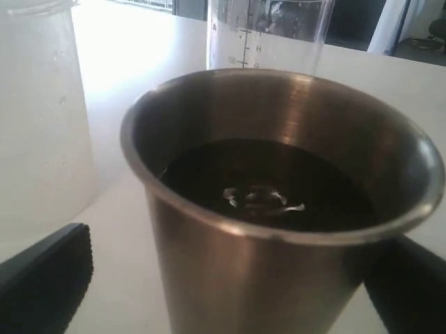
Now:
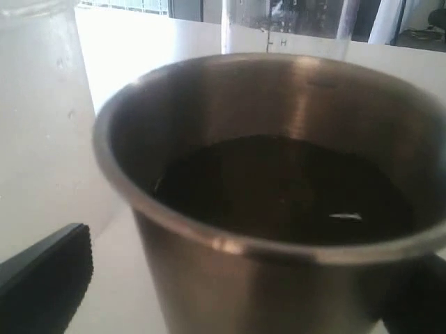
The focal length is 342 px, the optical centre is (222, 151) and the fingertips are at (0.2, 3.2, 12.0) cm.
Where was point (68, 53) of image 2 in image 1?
[64, 47]
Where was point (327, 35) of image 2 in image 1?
[305, 42]
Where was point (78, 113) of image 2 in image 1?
[69, 100]
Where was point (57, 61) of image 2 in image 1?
[52, 54]
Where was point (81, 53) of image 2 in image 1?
[75, 48]
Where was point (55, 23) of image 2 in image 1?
[53, 21]
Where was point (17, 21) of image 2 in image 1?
[19, 18]
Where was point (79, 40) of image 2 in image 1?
[74, 36]
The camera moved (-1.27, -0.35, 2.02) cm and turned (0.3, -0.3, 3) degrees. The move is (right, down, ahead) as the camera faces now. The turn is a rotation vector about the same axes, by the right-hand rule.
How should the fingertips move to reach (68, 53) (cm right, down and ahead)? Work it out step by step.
Match in image 1: (64, 47)
Lens distortion: small
With the camera's turn undone = (64, 47) rotated by (-0.3, 0.3, -3) degrees = (61, 58)
Shift in x = 61 - 68 = -7 px, too small to triangulate
Depth by eye: about 15.5 cm
Right of the camera = (x - centre x) * depth / focal length = (68 - 222) * 15.5 / 342 = -7.0 cm
Down from the camera = (y - centre y) * depth / focal length = (53 - 151) * 15.5 / 342 = -4.4 cm
Offset = (right, down, depth) - fingertips = (-7.0, -4.4, 15.5) - (0.2, 3.2, 12.0) = (-7.2, -7.6, 3.5) cm
Between the fingers? no
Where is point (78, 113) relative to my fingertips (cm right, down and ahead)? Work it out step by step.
Match in image 1: (69, 100)
Lens distortion: small
With the camera's turn undone = (69, 100) rotated by (-0.3, 0.3, -3) degrees = (69, 110)
Shift in x = 69 - 78 = -9 px, too small to triangulate
Depth by eye: about 17.1 cm
Right of the camera = (x - centre x) * depth / focal length = (78 - 222) * 17.1 / 342 = -7.2 cm
Down from the camera = (y - centre y) * depth / focal length = (113 - 151) * 17.1 / 342 = -1.9 cm
Offset = (right, down, depth) - fingertips = (-7.2, -1.9, 17.1) - (0.2, 3.2, 12.0) = (-7.4, -5.1, 5.1) cm
Between the fingers? no
